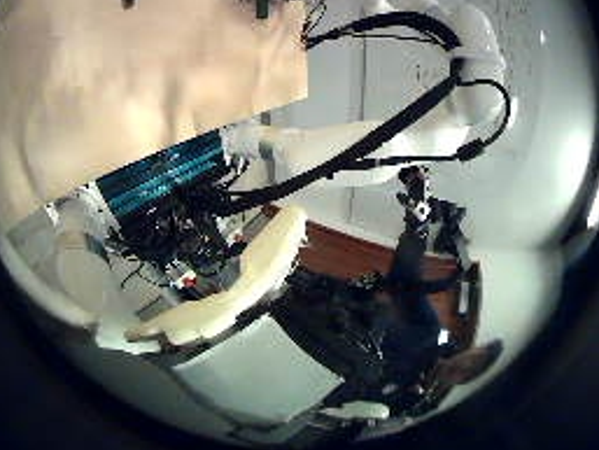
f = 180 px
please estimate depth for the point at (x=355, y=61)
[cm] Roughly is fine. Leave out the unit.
72
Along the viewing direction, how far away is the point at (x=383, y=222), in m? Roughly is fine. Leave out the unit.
1.46
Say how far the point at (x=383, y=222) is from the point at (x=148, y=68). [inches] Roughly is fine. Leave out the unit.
64
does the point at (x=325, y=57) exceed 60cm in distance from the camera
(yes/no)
yes
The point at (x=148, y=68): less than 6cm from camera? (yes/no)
no
